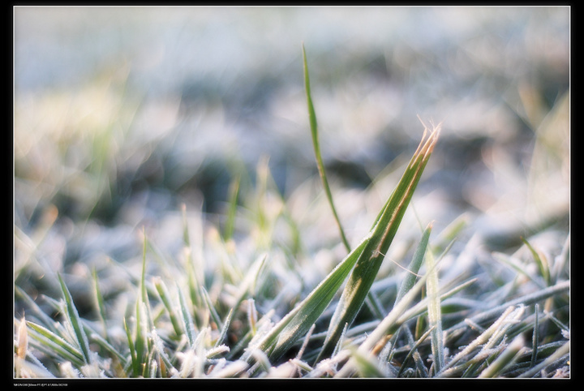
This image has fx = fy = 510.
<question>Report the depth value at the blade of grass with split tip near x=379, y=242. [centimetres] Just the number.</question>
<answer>13.8</answer>
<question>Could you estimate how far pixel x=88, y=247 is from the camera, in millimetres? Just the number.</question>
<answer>199</answer>
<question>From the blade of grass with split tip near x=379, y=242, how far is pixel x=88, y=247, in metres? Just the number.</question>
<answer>0.120</answer>
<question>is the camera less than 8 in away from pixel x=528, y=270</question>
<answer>yes</answer>
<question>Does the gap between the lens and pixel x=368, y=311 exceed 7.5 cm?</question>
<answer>yes</answer>
